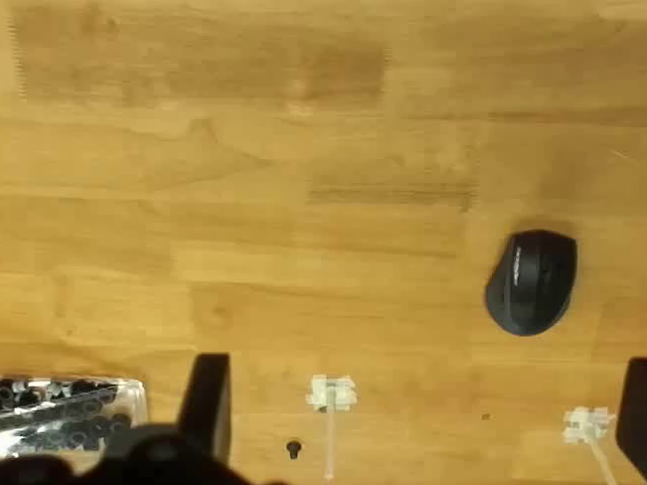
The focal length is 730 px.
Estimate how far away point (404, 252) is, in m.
0.62
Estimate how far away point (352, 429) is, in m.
0.73
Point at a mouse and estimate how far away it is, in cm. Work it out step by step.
Position in the image: (535, 272)
Edge pixels: (514, 334), (549, 230)
Apparent size = √((549 - 514)² + (334 - 230)²) = 110 px
Real size ≈ 9.4 cm
Distance = focal length × real size / apparent size = 730 × 9.4 / 110 = 62.4 cm
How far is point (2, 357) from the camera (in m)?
0.70
